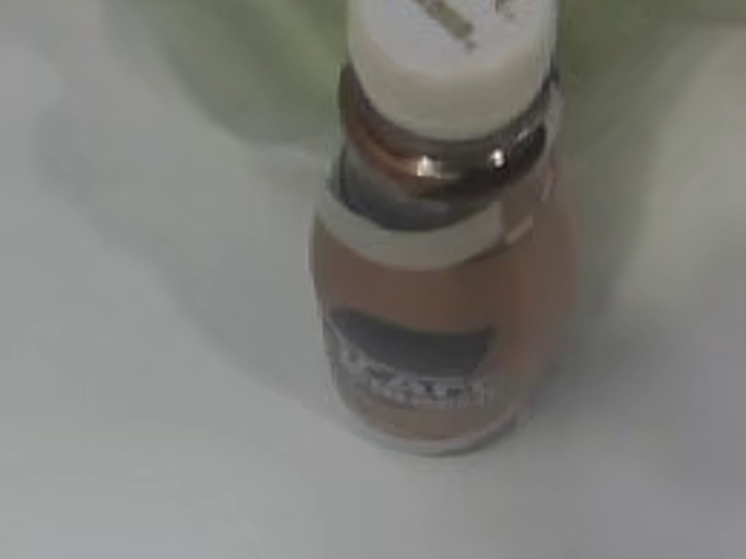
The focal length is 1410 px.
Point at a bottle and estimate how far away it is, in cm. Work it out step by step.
Position in the image: (442, 234)
Endpoints: (326, 189), (553, 172)
Apparent size = √((553 - 326)² + (189 - 172)²) = 228 px
True size ≈ 4.4 cm
Distance from the camera = focal length × true size / apparent size = 1410 × 4.4 / 228 = 27.2 cm
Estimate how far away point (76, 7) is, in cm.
40.5
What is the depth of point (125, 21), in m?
0.403
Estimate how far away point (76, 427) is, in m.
0.373
